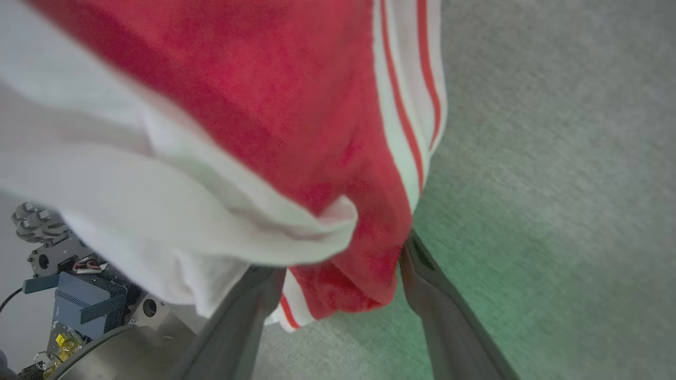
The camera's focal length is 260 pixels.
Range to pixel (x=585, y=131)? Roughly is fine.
About 0.08 m from the camera.
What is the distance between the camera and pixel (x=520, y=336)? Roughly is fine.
Looks like 0.10 m.
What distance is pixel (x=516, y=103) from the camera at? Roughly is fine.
I'd estimate 0.09 m.
